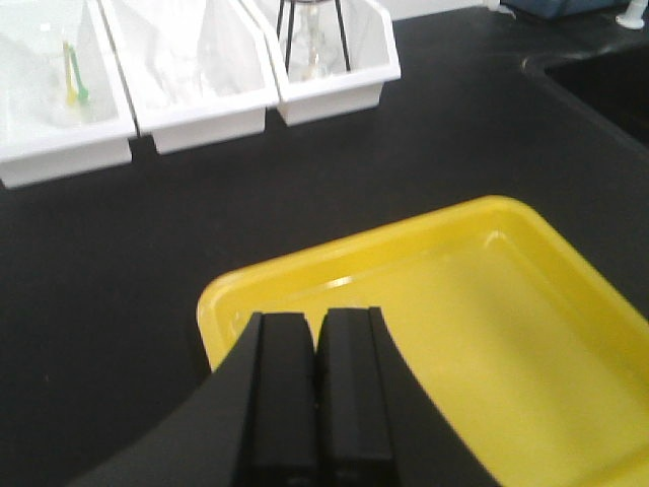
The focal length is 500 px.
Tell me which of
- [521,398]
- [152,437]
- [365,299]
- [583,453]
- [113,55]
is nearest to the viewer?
[152,437]

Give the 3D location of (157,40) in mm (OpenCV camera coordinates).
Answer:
(-215, -251, 686)

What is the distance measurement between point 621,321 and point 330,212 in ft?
0.902

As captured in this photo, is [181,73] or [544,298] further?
[181,73]

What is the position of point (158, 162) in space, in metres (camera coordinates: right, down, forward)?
(-0.178, -0.069, 0.571)

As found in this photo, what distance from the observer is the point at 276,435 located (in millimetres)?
81

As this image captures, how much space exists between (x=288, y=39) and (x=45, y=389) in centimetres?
44.5

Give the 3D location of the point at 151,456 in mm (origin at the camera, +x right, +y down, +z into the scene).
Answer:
(-22, 31, 68)

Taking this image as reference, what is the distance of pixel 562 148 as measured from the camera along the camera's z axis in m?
0.612

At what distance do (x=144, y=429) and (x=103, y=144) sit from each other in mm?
304

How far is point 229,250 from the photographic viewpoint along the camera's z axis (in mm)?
486

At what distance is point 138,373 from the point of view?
0.396 meters

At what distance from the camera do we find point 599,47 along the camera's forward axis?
78.8cm

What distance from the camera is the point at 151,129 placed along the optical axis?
20.69 inches

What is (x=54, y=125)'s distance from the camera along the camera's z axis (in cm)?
60.3

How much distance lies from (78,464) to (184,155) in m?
0.337

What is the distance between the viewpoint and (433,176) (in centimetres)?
56.9

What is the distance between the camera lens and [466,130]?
63.2cm

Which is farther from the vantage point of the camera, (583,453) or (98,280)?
(98,280)

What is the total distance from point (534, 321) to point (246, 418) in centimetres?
41.7

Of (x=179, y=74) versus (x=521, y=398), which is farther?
(x=179, y=74)

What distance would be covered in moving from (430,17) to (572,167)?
395 millimetres

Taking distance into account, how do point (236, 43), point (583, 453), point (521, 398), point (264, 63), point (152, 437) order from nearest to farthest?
point (152, 437)
point (583, 453)
point (521, 398)
point (264, 63)
point (236, 43)
